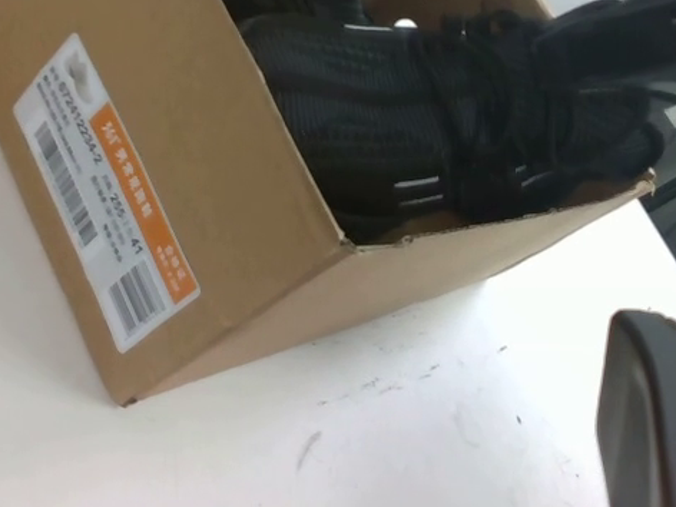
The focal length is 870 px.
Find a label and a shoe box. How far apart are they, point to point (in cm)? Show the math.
Label: at (135, 265), depth ≈ 30.6 cm
Shoe box: at (174, 201), depth ≈ 29.2 cm
Difference across the image ≈ 2.8 cm
Depth difference = 30.6 - 29.2 = 1.4 cm
Distance = √(difference across the image² + depth difference²) = √(2.8² + 1.4²) = 3.1 cm
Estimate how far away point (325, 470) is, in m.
0.38
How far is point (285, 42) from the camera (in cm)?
35.0
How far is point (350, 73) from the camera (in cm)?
36.5
